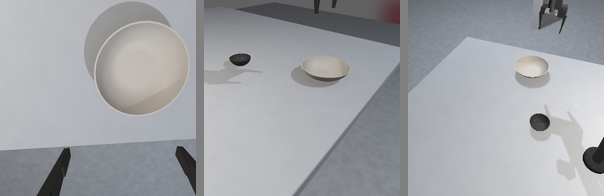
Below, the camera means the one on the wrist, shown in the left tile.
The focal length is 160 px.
Input: Nearer to camera: the bowl near <142, 68>, or the spot at <165, 169>? Use a full sentence.
Output: Between the bowl near <142, 68> and the spot at <165, 169>, the one more in the foreground is the bowl near <142, 68>.
Input: the spot at <24, 186> vs the spot at <159, 128>, which is further away
Use a full sentence.
Output: Measured from the camera, the farther of the spot at <24, 186> and the spot at <159, 128> is the spot at <24, 186>.
Input: Verify: the spot at <70, 31> has smaller depth from the camera than the spot at <167, 195>.
Output: yes
Input: Checking: how far is the spot at <149, 56> from my camera right now? A rough figure will do. Use a full sentence.
Output: The depth of the spot at <149, 56> is 325 mm.
Input: how far the bowl near <142, 68> from the spot at <83, 167>
A rough figure will do. Use a full sentence.
Output: A string stretched from the bowl near <142, 68> to the spot at <83, 167> would measure 1315 mm.
Input: Work out how far the spot at <83, 167> is from the camera's viewpoint. A rough figure will do. Use a full sentence.
Output: As far as I can tell, the spot at <83, 167> is 1438 mm from the camera.
